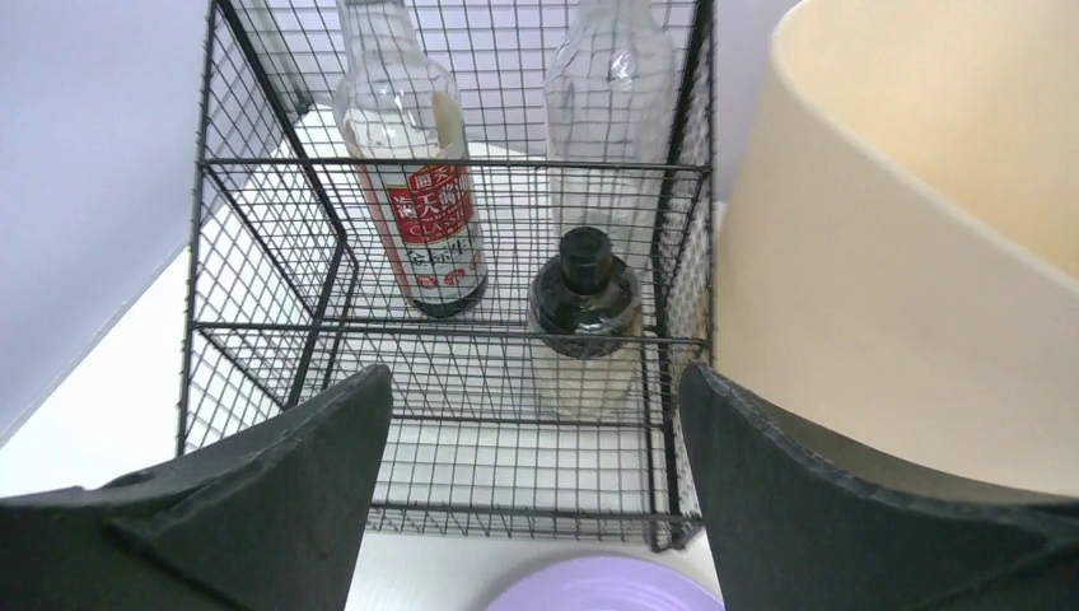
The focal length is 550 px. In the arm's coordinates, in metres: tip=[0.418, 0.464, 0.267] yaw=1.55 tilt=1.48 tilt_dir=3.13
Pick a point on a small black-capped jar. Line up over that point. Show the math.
Small black-capped jar: at (584, 298)
Going straight down, the gripper lands at: (561, 552)
Gap right in the picture ~ 0.017 m
Gap up in the picture ~ 0.086 m
Picture right, in the arm's axes = (cos(yaw), sin(yaw)) = (cos(1.55), sin(1.55)) = (0.021, 1.000)
Picture up, in the arm's axes = (-sin(yaw), cos(yaw)) = (-1.000, 0.021)
Move = gap right * picture right + gap up * picture up = 0.017 * (0.021, 1.000) + 0.086 * (-1.000, 0.021) = (-0.086, 0.019) m
New position = tip + move = (0.418, 0.464) + (-0.086, 0.019) = (0.332, 0.483) m
Length of the move = sqrt((-0.086)**2 + 0.019**2) = 0.088 m
Lined up before the move (within 0.02 m)? 0.088 >= 0.02, so no
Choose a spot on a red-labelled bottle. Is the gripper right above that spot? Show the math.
Red-labelled bottle: at (430, 215)
Going straight down, the gripper lands at: (561, 552)
Gap right in the picture ~ -0.067 m
Gap up in the picture ~ 0.151 m
Picture right, in the arm's axes = (cos(yaw), sin(yaw)) = (cos(1.55), sin(1.55)) = (0.021, 1.000)
Picture up, in the arm's axes = (-sin(yaw), cos(yaw)) = (-1.000, 0.021)
Move = gap right * picture right + gap up * picture up = -0.067 * (0.021, 1.000) + 0.151 * (-1.000, 0.021) = (-0.152, -0.064) m
New position = tip + move = (0.418, 0.464) + (-0.152, -0.064) = (0.266, 0.400) m
Length of the move = sqrt((-0.152)**2 + (-0.064)**2) = 0.165 m
Lined up (within 0.02 m)? 0.165 >= 0.02, so no
